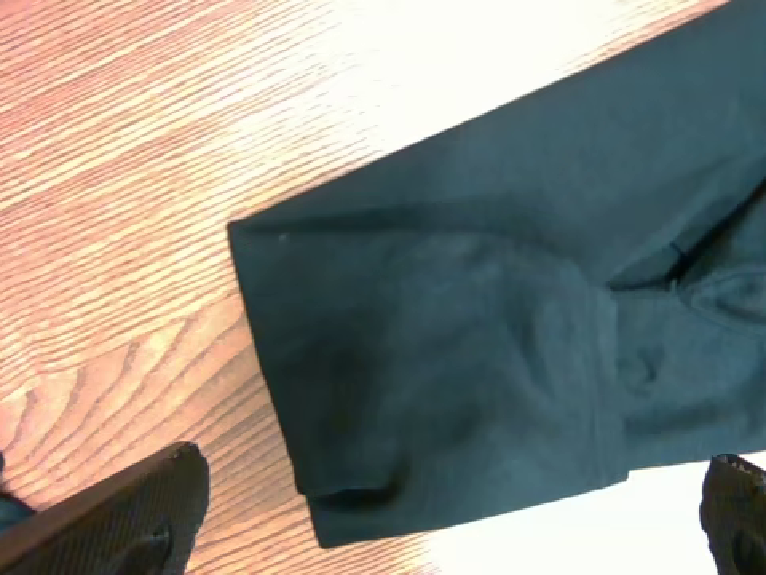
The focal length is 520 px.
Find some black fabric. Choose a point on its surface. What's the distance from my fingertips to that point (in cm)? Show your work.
Where the fingertips would meet: at (453, 472), depth: about 9.5 cm
Black fabric: at (627, 281), depth: about 29.6 cm
Forward = object depth - fingertip depth = 29.6 - 9.5 = 20.1 cm
Right of the fingertips: about 9.8 cm
Down from the fingertips: about -3.8 cm
Distance = sqrt(forward^2 + right^2 + down^2) = sqrt(20.1^2 + 9.8^2 + (-3.8)^2) = 22.7 cm
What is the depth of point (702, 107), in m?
0.28
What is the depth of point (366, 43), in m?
0.27
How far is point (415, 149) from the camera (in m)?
0.28
